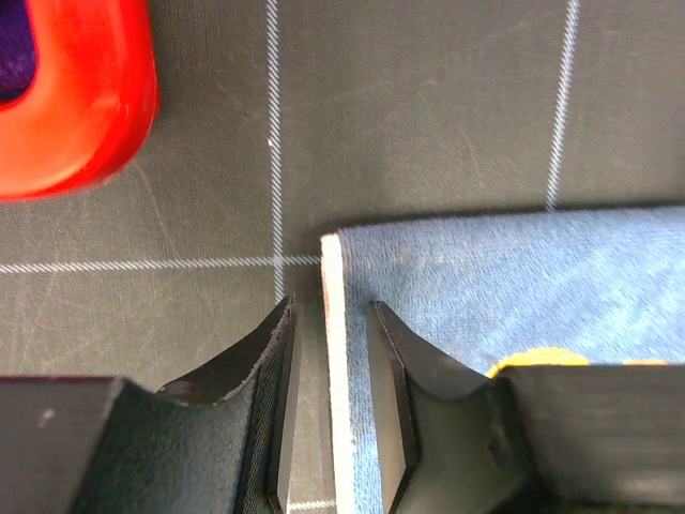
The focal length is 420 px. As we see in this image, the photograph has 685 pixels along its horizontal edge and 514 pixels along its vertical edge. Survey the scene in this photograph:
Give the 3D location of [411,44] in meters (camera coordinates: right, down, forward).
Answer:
(0.023, -0.073, 0.142)

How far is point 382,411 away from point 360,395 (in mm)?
55

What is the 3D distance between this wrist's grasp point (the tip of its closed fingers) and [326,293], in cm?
0.7

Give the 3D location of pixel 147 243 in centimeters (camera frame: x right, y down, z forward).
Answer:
(-6.8, -0.6, 14.6)

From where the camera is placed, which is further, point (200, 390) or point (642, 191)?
point (642, 191)

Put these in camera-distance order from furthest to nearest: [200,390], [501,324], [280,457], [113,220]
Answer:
[501,324] > [113,220] > [280,457] > [200,390]

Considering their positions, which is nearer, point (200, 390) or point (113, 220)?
point (200, 390)

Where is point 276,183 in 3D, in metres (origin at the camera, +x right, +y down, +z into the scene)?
(-0.023, -0.026, 0.147)

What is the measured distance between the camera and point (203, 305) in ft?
0.503

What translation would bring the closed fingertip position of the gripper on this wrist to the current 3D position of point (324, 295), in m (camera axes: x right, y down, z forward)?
(-0.003, -0.005, 0.002)

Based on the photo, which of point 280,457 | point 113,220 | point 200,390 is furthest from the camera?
point 113,220

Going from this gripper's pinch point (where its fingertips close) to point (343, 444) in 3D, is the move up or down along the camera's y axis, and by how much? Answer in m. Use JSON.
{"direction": "down", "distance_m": 0.055}

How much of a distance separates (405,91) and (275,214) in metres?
0.062

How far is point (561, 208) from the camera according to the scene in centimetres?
16.2

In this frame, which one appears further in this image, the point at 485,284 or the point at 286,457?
the point at 485,284

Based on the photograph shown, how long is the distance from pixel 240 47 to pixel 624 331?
0.179m

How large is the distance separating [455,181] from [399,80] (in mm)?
41

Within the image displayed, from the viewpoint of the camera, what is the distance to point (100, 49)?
0.062 meters

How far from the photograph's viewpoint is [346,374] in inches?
6.18

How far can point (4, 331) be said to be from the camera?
0.481ft

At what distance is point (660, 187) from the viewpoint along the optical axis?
165 mm

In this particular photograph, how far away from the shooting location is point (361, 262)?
0.494ft

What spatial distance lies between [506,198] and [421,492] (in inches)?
4.64

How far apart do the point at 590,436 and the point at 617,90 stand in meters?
0.166

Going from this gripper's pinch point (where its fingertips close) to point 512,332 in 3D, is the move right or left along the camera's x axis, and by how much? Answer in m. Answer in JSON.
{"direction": "right", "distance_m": 0.069}

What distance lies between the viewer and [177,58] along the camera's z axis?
134 mm

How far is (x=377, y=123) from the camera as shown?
146mm
